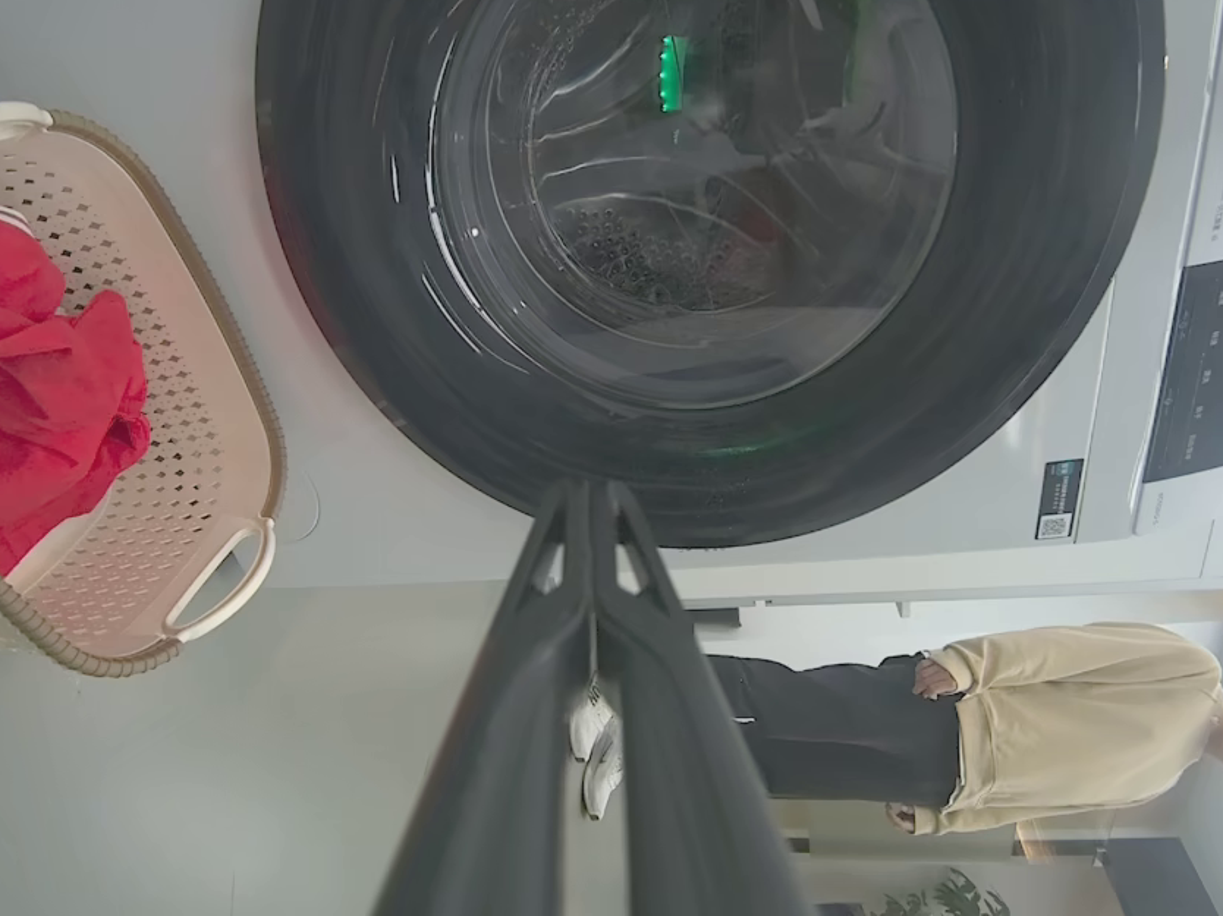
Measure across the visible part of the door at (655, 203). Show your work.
Actual size ≈ 48.8 cm
Edge pixels: (272, 203), (1141, 203)
Size in the image = 1141 - 272 = 869 px
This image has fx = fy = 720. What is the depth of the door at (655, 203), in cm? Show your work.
Distance = focal length * actual size / size in the image = 720 * 48.8 / 869 = 40.4 cm
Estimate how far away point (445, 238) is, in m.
0.466
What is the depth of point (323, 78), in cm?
41.0
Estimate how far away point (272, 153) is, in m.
0.438
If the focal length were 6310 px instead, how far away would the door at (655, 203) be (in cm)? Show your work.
Distance = focal length * actual size / size in the image = 6310 * 48.8 / 869 = 354.3 cm
